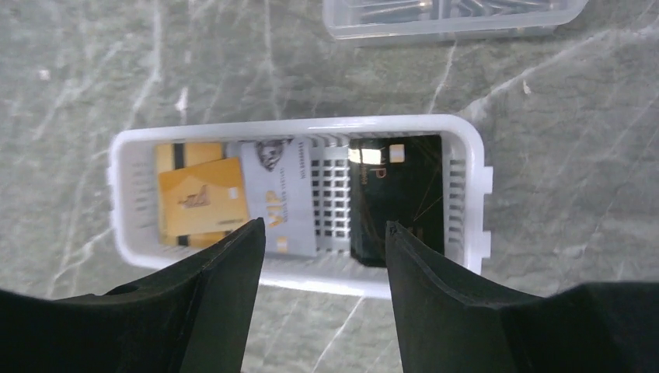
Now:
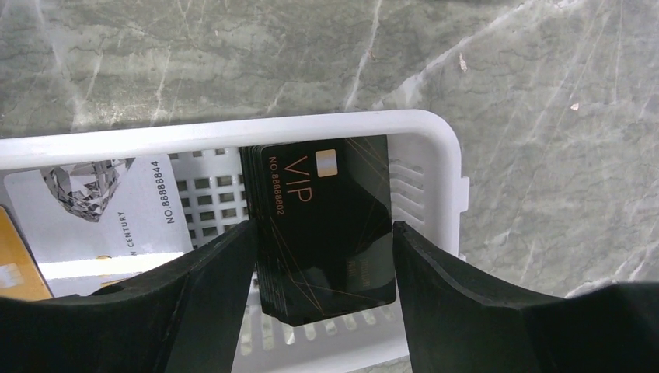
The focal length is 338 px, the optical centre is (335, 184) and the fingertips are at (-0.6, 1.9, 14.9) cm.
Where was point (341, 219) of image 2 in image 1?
[403, 191]
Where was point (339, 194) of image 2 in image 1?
[403, 175]
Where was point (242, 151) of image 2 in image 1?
[350, 143]
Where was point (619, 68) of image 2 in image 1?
out of view
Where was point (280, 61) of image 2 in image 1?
[382, 91]
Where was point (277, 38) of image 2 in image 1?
[380, 77]
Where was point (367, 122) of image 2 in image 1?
[420, 122]
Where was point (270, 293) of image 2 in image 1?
[354, 242]
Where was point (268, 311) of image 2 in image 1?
[353, 255]
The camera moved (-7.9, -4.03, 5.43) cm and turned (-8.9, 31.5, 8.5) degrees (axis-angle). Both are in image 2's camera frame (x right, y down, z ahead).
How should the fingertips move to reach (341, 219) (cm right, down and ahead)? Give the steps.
In image 1: (403, 191)
Lens distortion: small
Without the rotation = (403, 191) rotated by (8.9, -31.5, -8.5) degrees = (207, 140)
Parallax in x = 207 − 341 = -134 px
Pixels from centre = 207 − 335 = -128 px
Depth = (focal length × move right − pixels from centre × move ahead) / parallax = (338 × (-7.9) − (-128) × 5.43) / (-134) = (-2670.2 − (-695.04)) / (-134) = -1975.16 / (-134) = 14.7 cm
Right of the camera = (x − centre x) × depth / focal length = (341 − 335) × 14.7 / 338 = 0.3 cm
Down from the camera = (y − centre y) × depth / focal length = (219 − 184) × 14.7 / 338 = 1.5 cm
From the fingertips = (right, down, depth) − fingertips = (0.3, 1.5, 14.7) − (-0.6, 1.9, 14.9) = (0.9, -0.4, -0.2) cm
If I closed now, would that point be between the fingertips? yes
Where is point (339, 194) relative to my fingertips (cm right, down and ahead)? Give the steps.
In image 1: (403, 175)
Lens distortion: small
Without the rotation = (403, 175) rotated by (8.9, -31.5, -8.5) degrees = (204, 123)
Parallax in x = 204 − 339 = -135 px
Pixels from centre = 204 − 335 = -131 px
Depth = (focal length × move right − pixels from centre × move ahead) / parallax = (338 × (-7.9) − (-131) × 5.43) / (-135) = (-2670.2 − (-711.33)) / (-135) = -1958.87 / (-135) = 14.5 cm
Right of the camera = (x − centre x) × depth / focal length = (339 − 335) × 14.5 / 338 = 0.2 cm
Down from the camera = (y − centre y) × depth / focal length = (194 − 184) × 14.5 / 338 = 0.4 cm
From the fingertips = (right, down, depth) − fingertips = (0.2, 0.4, 14.5) − (-0.6, 1.9, 14.9) = (0.8, -1.5, -0.4) cm
If I closed now, would that point be between the fingertips? maybe
